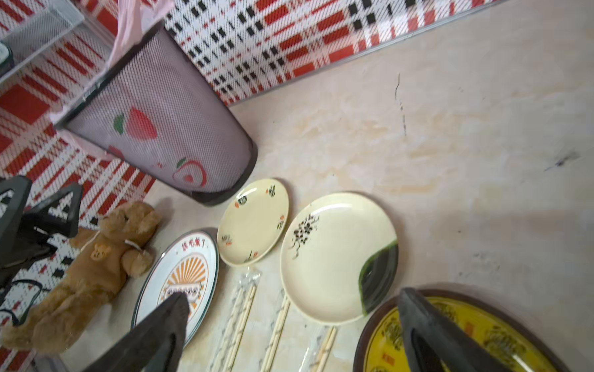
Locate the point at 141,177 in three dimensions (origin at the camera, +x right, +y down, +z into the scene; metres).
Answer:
(-0.539, -0.028, 0.756)

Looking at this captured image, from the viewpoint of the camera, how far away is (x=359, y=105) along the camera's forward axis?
0.427m

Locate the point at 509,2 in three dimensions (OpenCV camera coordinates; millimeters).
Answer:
(364, -294, 387)

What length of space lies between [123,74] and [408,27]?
1.770ft

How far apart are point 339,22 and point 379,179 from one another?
0.391m

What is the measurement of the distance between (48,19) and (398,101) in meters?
0.868

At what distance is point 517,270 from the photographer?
207 millimetres

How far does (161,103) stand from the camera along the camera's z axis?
0.333 meters

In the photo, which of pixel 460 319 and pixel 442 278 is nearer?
pixel 460 319

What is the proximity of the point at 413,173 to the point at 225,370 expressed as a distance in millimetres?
340

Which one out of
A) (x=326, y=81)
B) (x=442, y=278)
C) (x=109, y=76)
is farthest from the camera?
(x=326, y=81)

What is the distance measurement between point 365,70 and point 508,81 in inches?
9.42

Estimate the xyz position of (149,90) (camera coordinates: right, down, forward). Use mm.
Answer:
(-216, -131, 317)

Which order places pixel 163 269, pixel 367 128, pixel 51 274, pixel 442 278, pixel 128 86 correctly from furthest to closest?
pixel 51 274, pixel 163 269, pixel 367 128, pixel 128 86, pixel 442 278

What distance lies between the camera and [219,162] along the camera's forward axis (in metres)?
0.433

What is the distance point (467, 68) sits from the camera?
350mm

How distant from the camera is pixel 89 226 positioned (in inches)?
25.05

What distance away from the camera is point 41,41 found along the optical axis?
0.535 metres

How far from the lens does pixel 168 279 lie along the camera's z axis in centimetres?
42.9

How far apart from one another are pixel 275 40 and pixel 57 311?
707 mm

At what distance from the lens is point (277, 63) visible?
2.109ft

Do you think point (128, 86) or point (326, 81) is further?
point (326, 81)

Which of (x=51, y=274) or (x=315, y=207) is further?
(x=51, y=274)
